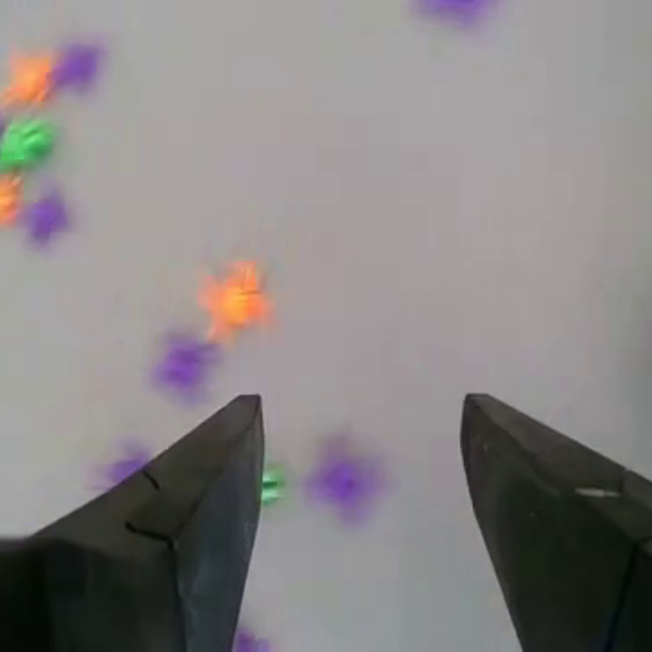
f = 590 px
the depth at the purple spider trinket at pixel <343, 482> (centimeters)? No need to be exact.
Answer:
23 centimetres.
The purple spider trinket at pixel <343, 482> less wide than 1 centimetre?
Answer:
No.
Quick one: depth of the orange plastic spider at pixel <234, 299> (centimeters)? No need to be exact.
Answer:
25 centimetres.
